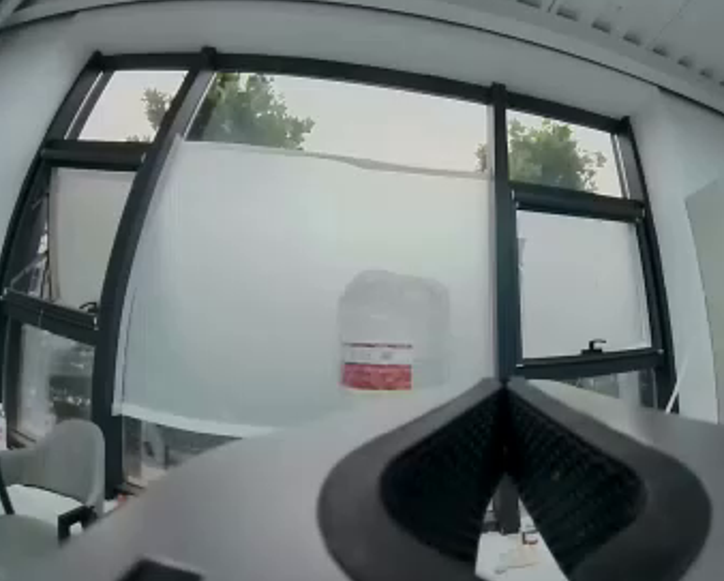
(1) So how far away from us is the surface at (410, 273) in this picture?
Solution: Roughly 139 cm.
(2) depth of the surface at (309, 26)
Solution: Roughly 137 cm.
(3) What distance separates the surface at (234, 425) from the camera?
Solution: Roughly 137 cm.
(4) What's the distance from my viewpoint to the surface at (262, 228)?
Solution: Roughly 148 cm.
